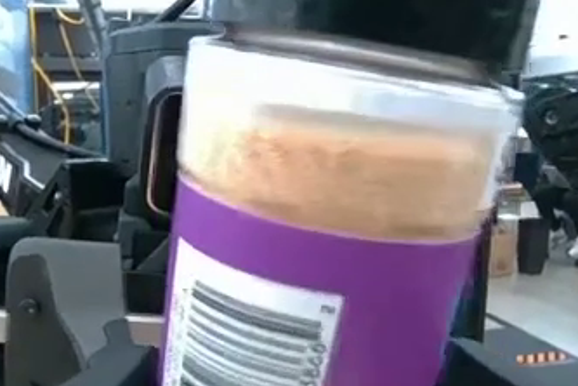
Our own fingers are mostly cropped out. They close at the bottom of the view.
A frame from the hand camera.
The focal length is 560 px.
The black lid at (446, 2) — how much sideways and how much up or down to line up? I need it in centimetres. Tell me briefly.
Approximately 1.1 centimeters right and 6.2 centimeters up.
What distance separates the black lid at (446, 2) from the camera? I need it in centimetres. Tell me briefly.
Roughly 6.2 centimeters.
